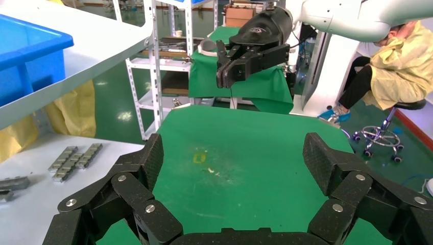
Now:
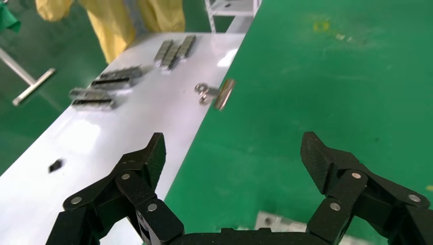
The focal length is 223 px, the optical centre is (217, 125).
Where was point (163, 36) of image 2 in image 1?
[69, 140]
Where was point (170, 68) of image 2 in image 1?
[64, 179]
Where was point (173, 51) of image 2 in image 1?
[73, 160]
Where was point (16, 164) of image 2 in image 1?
out of view
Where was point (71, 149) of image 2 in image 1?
out of view
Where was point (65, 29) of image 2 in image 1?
out of view
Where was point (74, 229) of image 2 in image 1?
on the gripper
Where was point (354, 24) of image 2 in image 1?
[223, 159]
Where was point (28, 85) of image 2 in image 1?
out of view
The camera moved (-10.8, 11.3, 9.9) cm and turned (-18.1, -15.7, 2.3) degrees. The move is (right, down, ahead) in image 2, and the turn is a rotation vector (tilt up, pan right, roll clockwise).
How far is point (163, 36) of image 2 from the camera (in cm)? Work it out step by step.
In image 1: (69, 140)
Lens distortion: small
With the camera's turn undone = (69, 140) rotated by (18.1, 15.7, -2.3) degrees = (142, 75)
Disparity in y = 75 - 36 = 39 px
Pixels from centre = 75 - 125 = -50 px
Depth = (focal length * move down - pixels from centre * move ahead) / disparity = (223 * 11.3 - (-50) * 9.9) / 39 = (2519.9 - (-495)) / 39 = 3014.9 / 39 = 77.3 cm
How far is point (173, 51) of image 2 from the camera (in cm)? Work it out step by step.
In image 1: (73, 160)
Lens distortion: small
With the camera's turn undone = (73, 160) rotated by (18.1, 15.7, -2.3) degrees = (149, 93)
Disparity in y = 93 - 51 = 42 px
Pixels from centre = 93 - 125 = -32 px
Depth = (focal length * move down - pixels from centre * move ahead) / disparity = (223 * 11.3 - (-32) * 9.9) / 42 = (2519.9 - (-316.8)) / 42 = 2836.7 / 42 = 67.5 cm
